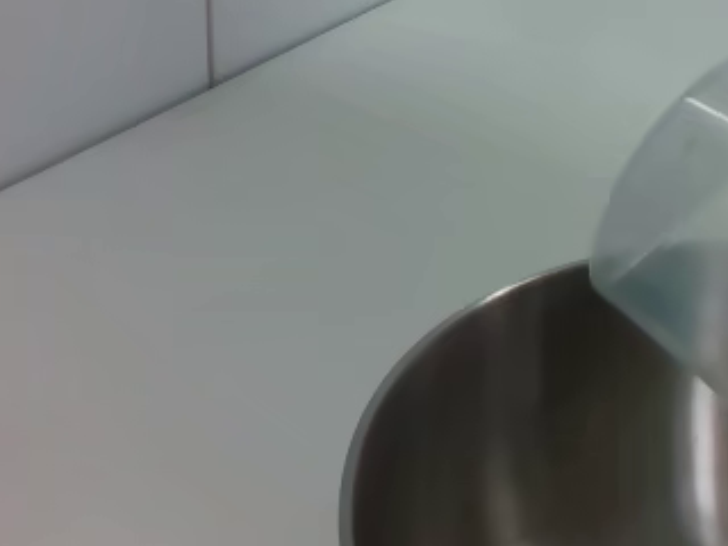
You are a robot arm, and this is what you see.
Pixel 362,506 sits 30.4 centimetres from the camera.
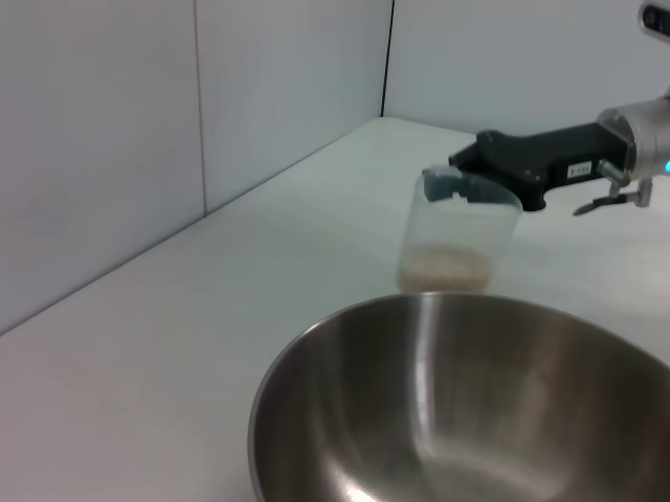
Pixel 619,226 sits 65.4 centimetres from the camera.
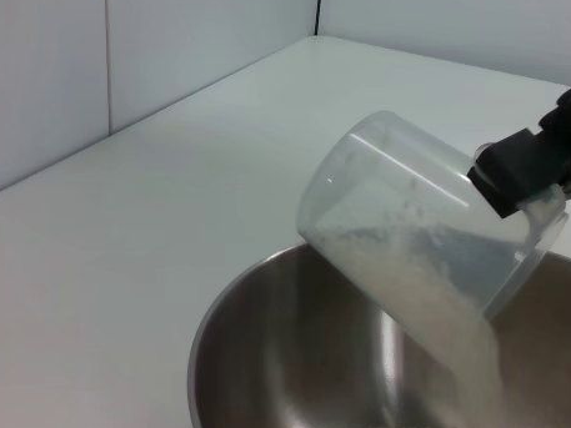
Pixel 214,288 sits 48.1 centimetres from the camera.
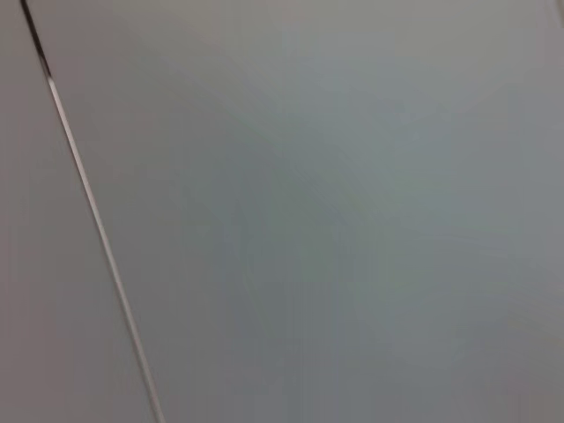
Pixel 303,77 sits 38.4 centimetres from the camera.
